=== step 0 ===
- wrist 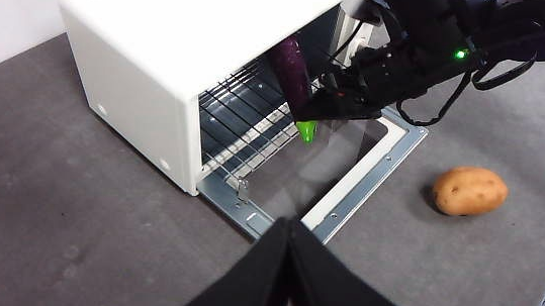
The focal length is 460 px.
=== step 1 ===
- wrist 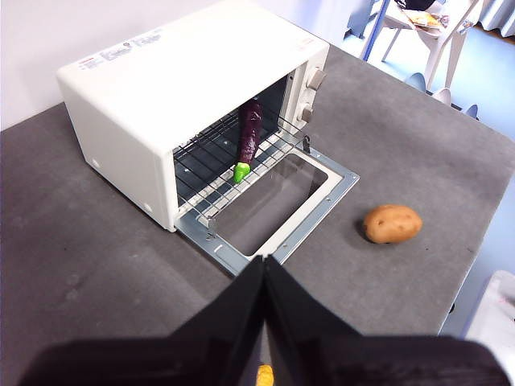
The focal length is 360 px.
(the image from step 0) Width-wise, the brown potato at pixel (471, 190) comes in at 6.2 cm.
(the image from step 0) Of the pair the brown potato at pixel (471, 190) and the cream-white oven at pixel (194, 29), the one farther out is the brown potato.
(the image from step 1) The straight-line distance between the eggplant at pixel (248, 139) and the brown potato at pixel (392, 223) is 26.4 cm.
